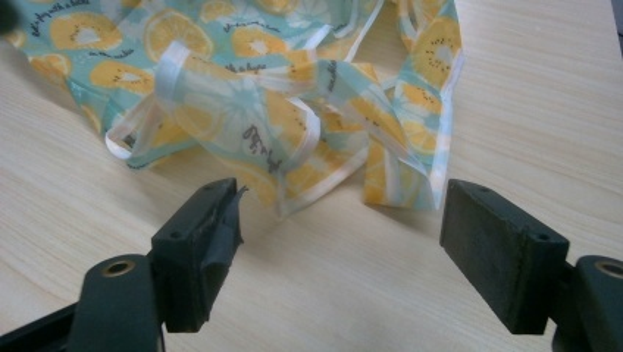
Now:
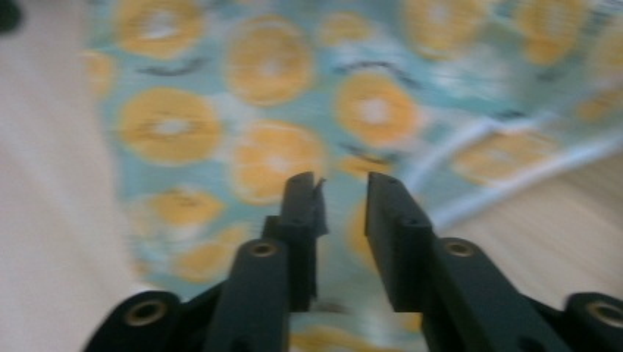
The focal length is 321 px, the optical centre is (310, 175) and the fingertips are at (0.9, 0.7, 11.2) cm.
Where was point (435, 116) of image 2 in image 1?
[297, 40]
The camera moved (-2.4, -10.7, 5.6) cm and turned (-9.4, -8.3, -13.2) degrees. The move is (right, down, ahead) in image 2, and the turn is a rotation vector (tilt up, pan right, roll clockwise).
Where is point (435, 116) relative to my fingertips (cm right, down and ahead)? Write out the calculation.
Match in image 1: (297, 40)
Lens distortion: small
Corrected for the turn = (297, 40) rotated by (9.4, 8.3, 13.2) degrees = (385, -23)
Parallax in y = -23 − 116 = -139 px
Pixels from centre = -23 − 175 = -198 px
Depth = (focal length × move down − pixels from centre × move ahead) ÷ parallax = (321 × (-10.7) − (-198) × 5.6) ÷ (-139) = (-3434.7 − (-1108.8)) ÷ (-139) = -2325.9 ÷ (-139) = 16.7 cm
Right of the camera = (x − centre x) × depth ÷ focal length = (435 − 310) × 16.7 ÷ 321 = 6.5 cm
Down from the camera = (y − centre y) × depth ÷ focal length = (116 − 175) × 16.7 ÷ 321 = -3.1 cm
Offset = (right, down, depth) − fingertips = (6.5, -3.1, 16.7) − (0.9, 0.7, 11.2) = (5.6, -3.8, 5.5) cm
If I closed now, would that point be between the fingertips? no
